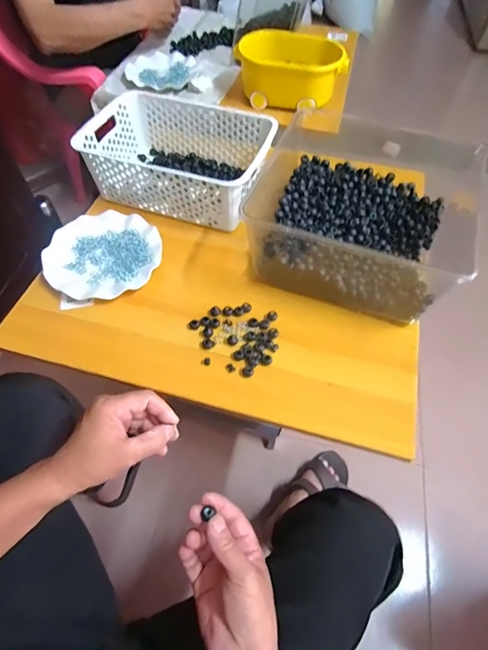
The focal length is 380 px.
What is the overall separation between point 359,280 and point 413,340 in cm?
11.5

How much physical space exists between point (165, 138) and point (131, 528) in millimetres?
830

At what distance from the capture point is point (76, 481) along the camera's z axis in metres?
0.367

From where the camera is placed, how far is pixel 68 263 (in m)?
0.617

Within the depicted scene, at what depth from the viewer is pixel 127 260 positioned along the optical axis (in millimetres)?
618

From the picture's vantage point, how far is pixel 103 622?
432mm

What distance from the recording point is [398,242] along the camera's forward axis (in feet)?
2.109

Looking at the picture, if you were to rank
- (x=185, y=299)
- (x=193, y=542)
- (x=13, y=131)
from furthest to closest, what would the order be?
(x=13, y=131)
(x=185, y=299)
(x=193, y=542)

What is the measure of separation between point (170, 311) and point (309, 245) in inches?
9.34

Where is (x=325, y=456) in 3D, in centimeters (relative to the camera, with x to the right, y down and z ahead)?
(19.8, 32.1, 92.7)

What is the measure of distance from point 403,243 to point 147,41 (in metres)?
0.955

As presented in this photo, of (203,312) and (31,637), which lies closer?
(31,637)

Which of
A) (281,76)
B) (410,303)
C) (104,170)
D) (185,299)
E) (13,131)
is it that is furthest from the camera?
(13,131)

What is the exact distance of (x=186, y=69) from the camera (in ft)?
3.148

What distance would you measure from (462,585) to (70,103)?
6.118 ft

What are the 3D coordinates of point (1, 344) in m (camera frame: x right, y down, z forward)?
(-0.351, 0.028, 0.552)

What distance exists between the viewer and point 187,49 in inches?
40.66

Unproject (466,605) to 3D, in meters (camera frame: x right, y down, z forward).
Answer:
(0.562, 0.708, 0.961)

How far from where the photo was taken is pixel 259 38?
2.760 ft

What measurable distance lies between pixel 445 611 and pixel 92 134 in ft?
4.506

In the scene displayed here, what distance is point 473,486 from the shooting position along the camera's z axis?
106.0 centimetres

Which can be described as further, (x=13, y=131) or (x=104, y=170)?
(x=13, y=131)

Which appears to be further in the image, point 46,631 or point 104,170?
point 104,170
